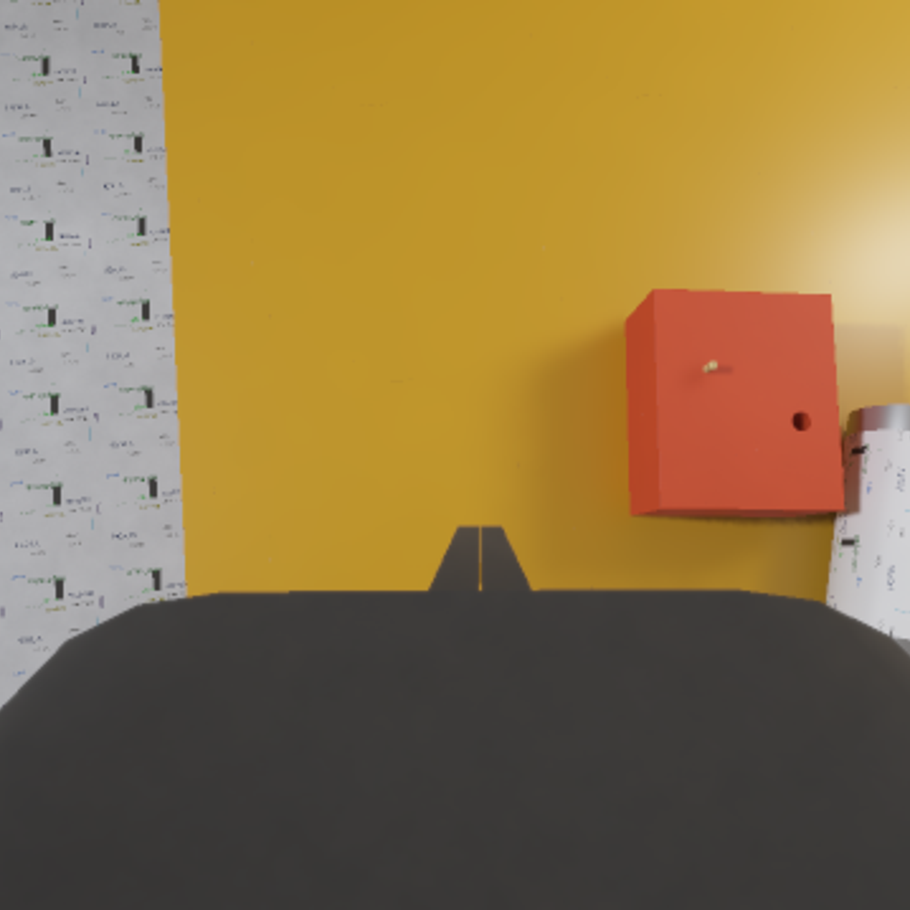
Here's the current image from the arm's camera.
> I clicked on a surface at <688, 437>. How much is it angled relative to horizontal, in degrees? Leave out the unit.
0
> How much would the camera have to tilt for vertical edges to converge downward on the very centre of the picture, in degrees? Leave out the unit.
8
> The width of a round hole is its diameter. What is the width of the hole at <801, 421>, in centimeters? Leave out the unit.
1
